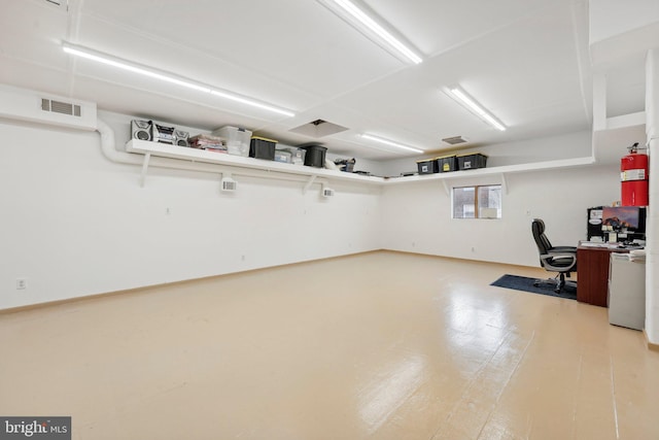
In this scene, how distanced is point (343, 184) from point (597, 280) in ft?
17.8

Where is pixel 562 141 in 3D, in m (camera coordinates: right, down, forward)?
(4.75, -1.59, 5.68)

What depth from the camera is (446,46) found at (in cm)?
258

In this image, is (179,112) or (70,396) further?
(179,112)

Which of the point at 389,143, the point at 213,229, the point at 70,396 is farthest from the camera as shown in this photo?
the point at 389,143

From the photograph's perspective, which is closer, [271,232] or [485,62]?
[485,62]

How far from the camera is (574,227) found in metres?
5.59

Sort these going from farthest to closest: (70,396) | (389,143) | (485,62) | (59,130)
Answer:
1. (389,143)
2. (59,130)
3. (485,62)
4. (70,396)

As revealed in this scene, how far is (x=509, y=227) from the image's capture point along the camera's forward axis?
641 centimetres

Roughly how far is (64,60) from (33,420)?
3.17 m

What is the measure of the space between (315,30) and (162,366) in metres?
3.04

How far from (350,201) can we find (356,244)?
1.29m

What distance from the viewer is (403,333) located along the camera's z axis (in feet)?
9.47

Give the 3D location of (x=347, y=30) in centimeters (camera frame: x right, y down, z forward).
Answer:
(15, -159, 235)

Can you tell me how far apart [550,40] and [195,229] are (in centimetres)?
537

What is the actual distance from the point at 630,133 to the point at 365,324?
3840 millimetres

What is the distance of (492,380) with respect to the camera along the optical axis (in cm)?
207

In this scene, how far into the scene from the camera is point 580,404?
71.1 inches

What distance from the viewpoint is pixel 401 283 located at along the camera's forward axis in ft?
16.1

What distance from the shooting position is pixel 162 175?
464cm

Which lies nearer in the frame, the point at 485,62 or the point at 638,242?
the point at 485,62

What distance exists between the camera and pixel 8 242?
3.49 m

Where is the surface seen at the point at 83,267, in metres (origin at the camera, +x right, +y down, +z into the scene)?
(-3.49, 0.67, 3.96)
